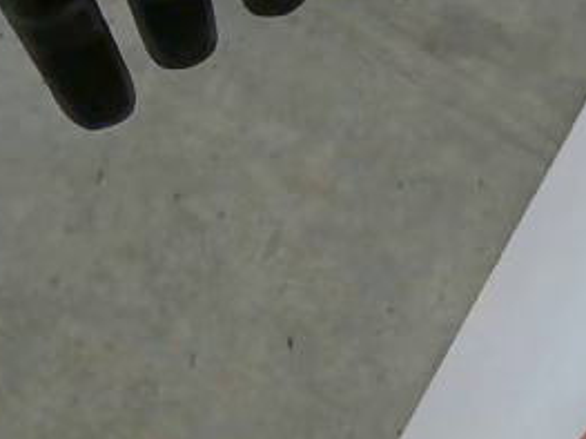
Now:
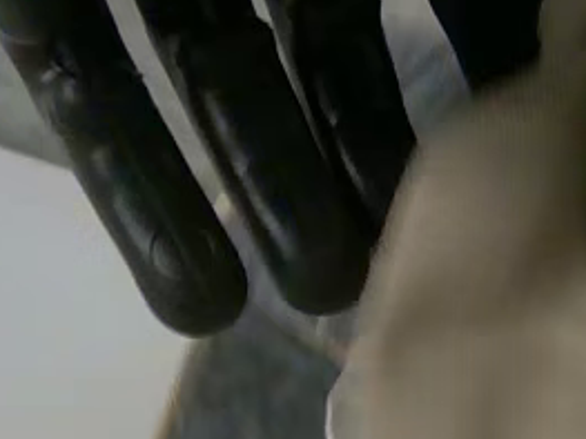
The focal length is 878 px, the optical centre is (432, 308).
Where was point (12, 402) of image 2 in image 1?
out of view
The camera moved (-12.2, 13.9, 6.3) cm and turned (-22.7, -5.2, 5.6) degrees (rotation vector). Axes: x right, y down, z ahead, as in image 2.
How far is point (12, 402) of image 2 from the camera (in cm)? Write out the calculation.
In image 1: out of view, so can't triangulate
Depth by eye ≈ 54.3 cm
